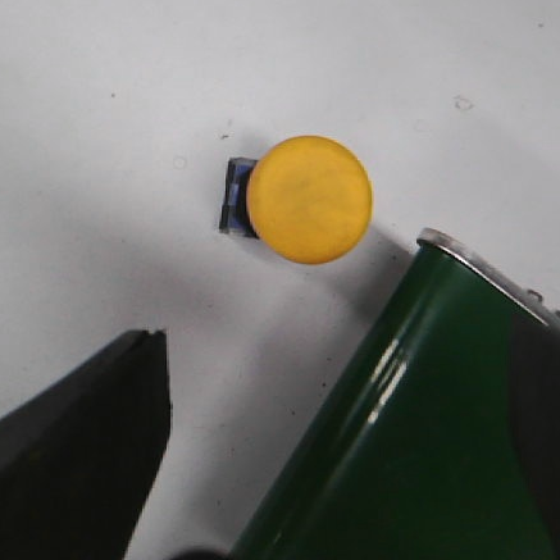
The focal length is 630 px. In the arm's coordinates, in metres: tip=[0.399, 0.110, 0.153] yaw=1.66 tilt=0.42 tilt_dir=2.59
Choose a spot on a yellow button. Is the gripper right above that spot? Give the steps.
Yellow button: pixel (309, 187)
Where the gripper would land: (235, 296)
Gap right in the picture ≈ 0.011 m
Gap up in the picture ≈ 0.042 m
Picture right, in the arm's axes = (cos(yaw), sin(yaw)) = (cos(1.66), sin(1.66)) = (-0.089, 0.996)
Picture up, in the arm's axes = (-sin(yaw), cos(yaw)) = (-0.996, -0.089)
Move = gap right × picture right + gap up × picture up = 0.011 × (-0.089, 0.996) + 0.042 × (-0.996, -0.089) = (-0.043, 0.007) m
Target = tip + move = (0.399, 0.110) + (-0.043, 0.007) = (0.356, 0.117) m
Distance to move = √((-0.043)² + 0.007²) = 0.044 m
Lined up (within 0.02 m)? 0.044 ≥ 0.02, so no
